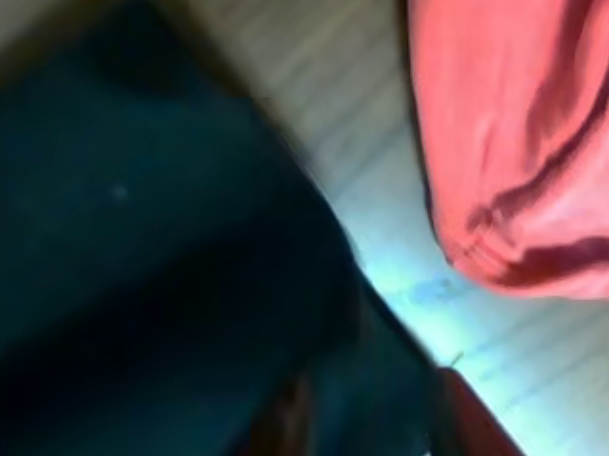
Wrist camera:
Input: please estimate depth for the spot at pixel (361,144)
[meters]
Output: 0.175 m from the camera.
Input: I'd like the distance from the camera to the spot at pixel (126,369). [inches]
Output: Approximately 7.3 in.
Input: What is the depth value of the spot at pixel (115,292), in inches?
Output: It's 7.0 in away.
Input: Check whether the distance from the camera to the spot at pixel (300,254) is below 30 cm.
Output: yes
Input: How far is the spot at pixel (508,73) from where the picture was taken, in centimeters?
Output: It's about 16.5 cm away.
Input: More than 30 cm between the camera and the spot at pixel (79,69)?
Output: no
